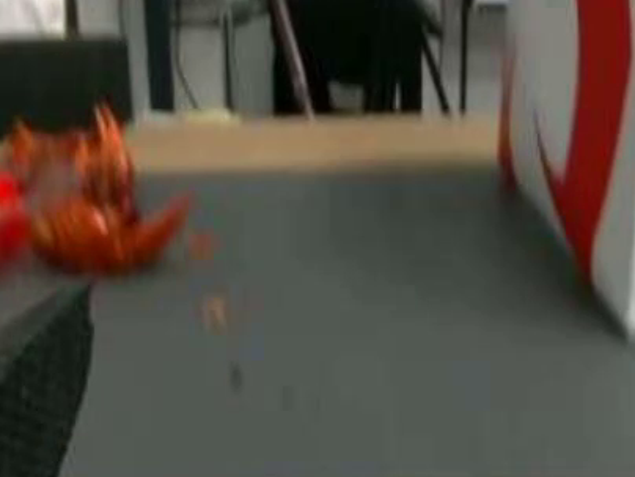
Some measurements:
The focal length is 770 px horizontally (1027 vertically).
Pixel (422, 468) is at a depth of 9.2 in.
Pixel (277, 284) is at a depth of 15.1 in.
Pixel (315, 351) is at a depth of 12.3 in.
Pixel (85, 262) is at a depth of 16.0 in.
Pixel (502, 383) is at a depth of 10.9 in.
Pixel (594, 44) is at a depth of 12.8 in.
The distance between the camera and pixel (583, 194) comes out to 13.5 in.
